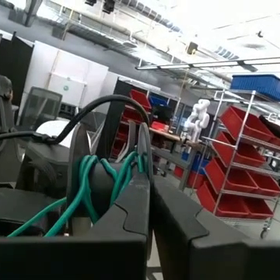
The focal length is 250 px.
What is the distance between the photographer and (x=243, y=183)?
3123 mm

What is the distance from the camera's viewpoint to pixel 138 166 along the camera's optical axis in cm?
11.6

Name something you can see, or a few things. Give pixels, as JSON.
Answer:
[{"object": "teal-green cord", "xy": [88, 186]}]

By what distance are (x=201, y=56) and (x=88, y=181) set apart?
5.555 m

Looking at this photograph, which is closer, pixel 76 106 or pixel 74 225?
pixel 74 225

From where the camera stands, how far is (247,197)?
331.4cm

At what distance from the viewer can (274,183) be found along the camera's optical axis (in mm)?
3431

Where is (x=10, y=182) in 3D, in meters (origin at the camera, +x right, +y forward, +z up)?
(-0.167, 0.313, -0.055)

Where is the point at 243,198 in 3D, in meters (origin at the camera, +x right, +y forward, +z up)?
(1.304, 3.251, -0.737)

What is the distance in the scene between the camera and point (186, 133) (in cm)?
353.3

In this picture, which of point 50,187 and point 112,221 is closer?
point 112,221

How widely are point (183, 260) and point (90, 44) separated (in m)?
5.515

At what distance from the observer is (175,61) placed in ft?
17.920

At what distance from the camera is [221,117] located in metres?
3.169

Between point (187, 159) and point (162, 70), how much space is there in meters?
2.804

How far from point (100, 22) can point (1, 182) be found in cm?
493.1

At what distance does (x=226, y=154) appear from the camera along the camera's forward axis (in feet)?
9.658

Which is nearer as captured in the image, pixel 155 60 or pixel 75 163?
pixel 75 163
